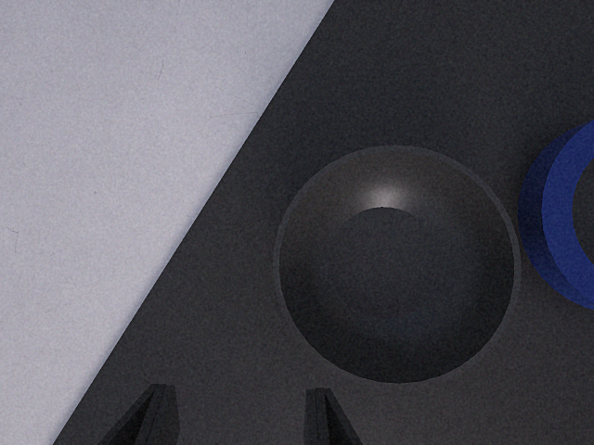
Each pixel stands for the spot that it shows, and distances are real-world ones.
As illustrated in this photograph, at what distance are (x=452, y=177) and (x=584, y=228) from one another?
0.09 meters

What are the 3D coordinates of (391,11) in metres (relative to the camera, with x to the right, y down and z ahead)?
(0.052, -0.117, 0.236)

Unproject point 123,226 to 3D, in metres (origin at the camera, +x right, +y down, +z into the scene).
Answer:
(-0.100, 0.002, 0.240)

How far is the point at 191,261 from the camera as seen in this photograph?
23.5cm

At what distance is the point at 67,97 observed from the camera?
244 mm

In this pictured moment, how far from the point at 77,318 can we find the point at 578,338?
0.27 m

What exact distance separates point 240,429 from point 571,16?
0.945 ft

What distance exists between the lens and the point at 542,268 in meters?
0.22

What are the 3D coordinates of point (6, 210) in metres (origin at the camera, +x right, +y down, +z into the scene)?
(-0.171, -0.007, 0.243)

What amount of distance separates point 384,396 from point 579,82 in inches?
7.82

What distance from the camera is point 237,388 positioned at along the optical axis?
232mm

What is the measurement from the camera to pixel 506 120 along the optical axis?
232 mm

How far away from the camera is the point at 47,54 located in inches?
9.68

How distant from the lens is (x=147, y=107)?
24.2cm

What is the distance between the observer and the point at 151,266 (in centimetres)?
23.8

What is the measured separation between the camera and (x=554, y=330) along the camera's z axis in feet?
0.74
